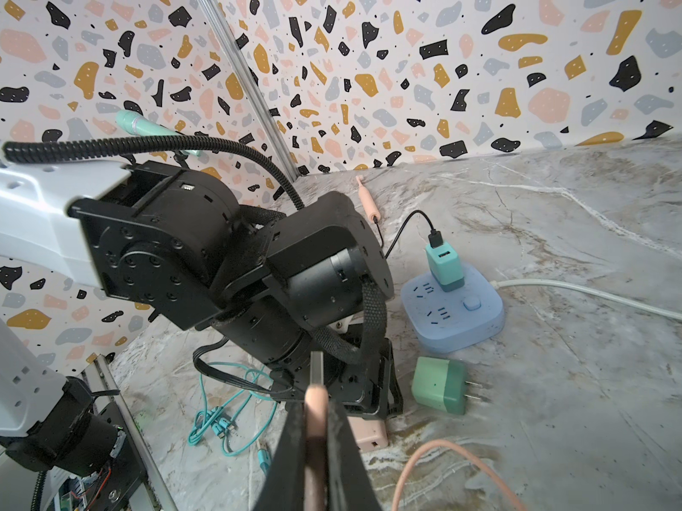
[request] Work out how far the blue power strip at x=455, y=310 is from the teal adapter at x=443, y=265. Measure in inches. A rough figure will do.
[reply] Roughly 2 inches.
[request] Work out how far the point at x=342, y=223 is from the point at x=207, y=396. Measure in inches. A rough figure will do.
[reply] Roughly 16 inches.
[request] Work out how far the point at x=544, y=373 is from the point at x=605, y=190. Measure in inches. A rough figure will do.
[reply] Roughly 11 inches.
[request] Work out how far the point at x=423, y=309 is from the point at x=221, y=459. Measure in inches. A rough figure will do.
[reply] Roughly 12 inches.
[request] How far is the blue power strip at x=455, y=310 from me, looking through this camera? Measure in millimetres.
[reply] The camera is 334 millimetres from the blue power strip at x=455, y=310.
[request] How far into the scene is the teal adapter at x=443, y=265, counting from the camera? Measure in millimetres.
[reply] That's 331 millimetres.
